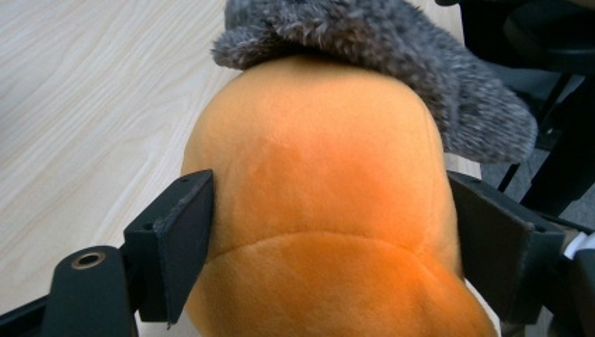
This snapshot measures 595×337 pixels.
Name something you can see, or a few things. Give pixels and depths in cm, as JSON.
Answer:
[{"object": "cloth", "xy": [392, 48], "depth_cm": 9.7}, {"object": "toy", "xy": [323, 211], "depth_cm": 7.3}]

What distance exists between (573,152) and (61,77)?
0.57 meters

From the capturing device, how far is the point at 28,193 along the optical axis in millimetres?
191

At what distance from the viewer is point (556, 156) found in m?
0.40

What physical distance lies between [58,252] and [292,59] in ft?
0.56

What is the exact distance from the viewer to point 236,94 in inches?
3.79

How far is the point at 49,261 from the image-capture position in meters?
0.17

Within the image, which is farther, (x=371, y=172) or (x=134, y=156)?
(x=134, y=156)

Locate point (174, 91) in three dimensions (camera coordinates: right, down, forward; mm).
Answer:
(-102, -64, 253)

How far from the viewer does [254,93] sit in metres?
0.09

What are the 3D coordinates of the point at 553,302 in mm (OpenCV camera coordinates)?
(53, 28, 62)

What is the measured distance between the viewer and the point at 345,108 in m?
0.08

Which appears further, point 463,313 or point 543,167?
point 543,167

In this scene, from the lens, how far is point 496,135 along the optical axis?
0.13 metres

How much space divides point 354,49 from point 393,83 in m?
0.01

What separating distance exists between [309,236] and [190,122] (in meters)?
0.19

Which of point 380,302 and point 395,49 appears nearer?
point 380,302

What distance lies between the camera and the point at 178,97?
0.816 ft
